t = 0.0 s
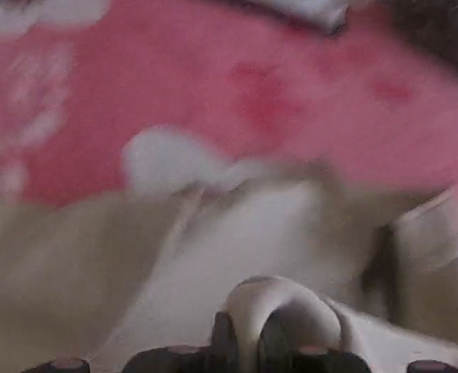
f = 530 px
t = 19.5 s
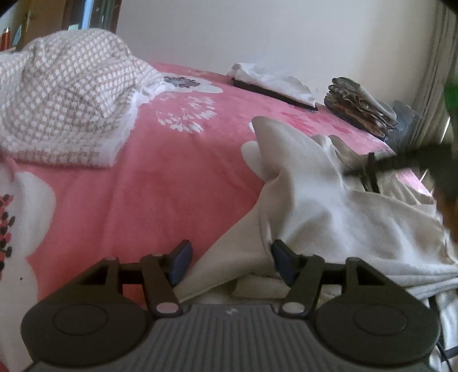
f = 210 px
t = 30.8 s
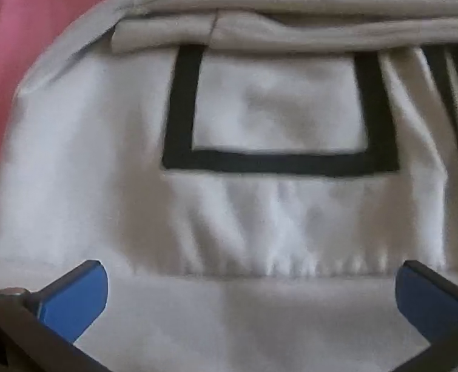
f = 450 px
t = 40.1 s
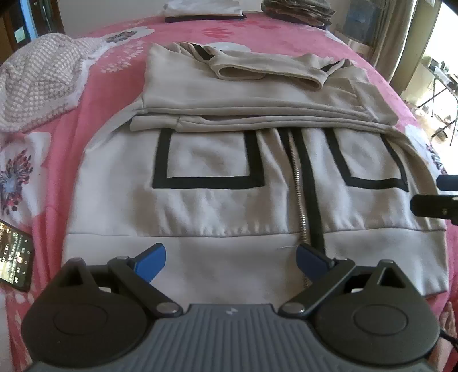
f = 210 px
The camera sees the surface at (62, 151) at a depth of 231 mm.
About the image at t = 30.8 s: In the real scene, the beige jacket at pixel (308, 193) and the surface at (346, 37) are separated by 105 mm, point to point.
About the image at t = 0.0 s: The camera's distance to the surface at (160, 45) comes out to 570 mm.
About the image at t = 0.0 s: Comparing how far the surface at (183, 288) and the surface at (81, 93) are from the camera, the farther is the surface at (81, 93).
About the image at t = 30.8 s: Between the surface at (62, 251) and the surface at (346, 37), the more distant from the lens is the surface at (346, 37).
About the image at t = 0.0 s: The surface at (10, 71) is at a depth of 464 mm.
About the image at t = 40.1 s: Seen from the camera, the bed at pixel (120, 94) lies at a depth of 295 mm.
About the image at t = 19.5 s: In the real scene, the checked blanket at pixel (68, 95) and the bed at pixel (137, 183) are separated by 187 mm, point to point.
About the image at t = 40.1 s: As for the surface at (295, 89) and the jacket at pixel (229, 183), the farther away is the surface at (295, 89).
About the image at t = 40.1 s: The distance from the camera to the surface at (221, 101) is 258 mm.
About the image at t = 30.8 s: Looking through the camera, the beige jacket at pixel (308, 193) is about 210 mm away.
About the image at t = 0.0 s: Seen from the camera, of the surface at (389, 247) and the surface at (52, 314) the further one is the surface at (389, 247).
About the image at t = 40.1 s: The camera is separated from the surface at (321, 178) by 219 mm.
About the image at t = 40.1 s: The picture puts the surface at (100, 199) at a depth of 197 mm.
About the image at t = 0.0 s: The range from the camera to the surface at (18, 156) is 401 mm.
